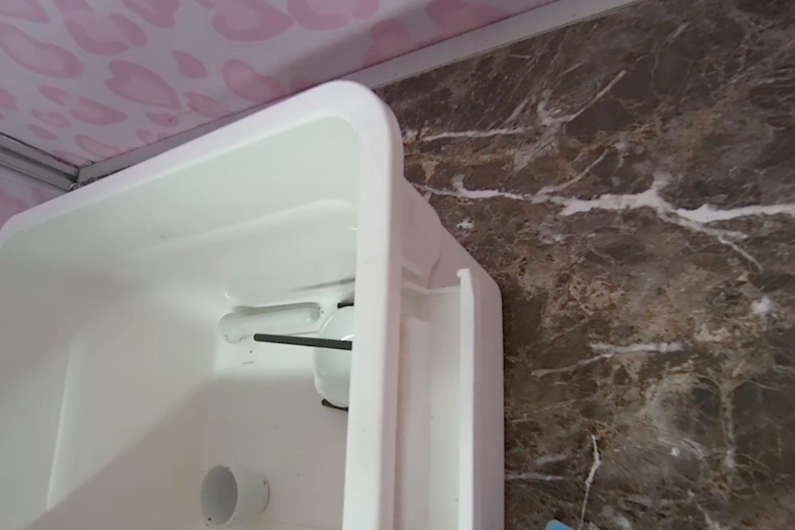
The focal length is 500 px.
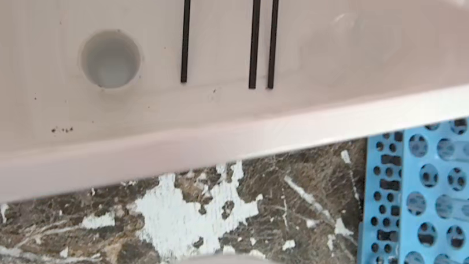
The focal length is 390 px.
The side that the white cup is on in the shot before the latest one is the left.
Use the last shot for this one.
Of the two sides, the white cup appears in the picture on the left.
